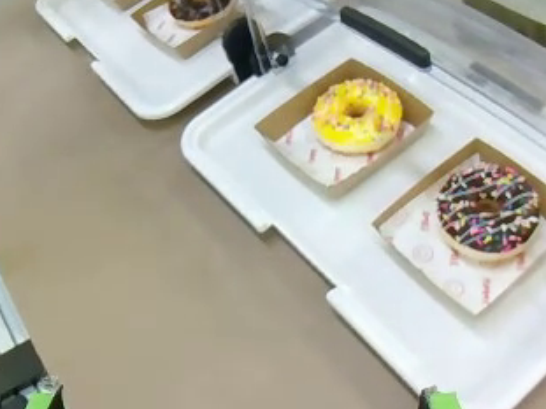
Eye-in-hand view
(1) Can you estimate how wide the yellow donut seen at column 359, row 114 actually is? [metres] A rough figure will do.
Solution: 0.09
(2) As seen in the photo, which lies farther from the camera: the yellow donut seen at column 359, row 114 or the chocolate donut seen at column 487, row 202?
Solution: yellow donut
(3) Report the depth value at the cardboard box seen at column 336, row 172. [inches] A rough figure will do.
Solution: 25
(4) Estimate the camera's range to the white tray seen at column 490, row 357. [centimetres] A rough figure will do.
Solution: 48
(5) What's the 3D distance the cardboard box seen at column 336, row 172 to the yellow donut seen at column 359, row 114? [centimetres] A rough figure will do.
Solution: 7
